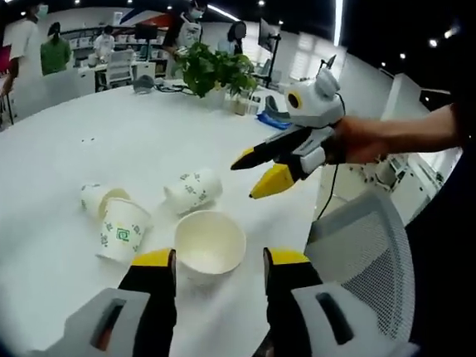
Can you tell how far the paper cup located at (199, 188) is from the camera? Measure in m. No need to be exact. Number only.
0.29
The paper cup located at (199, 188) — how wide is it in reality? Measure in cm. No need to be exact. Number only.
6
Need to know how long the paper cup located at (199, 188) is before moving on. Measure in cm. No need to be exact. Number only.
10
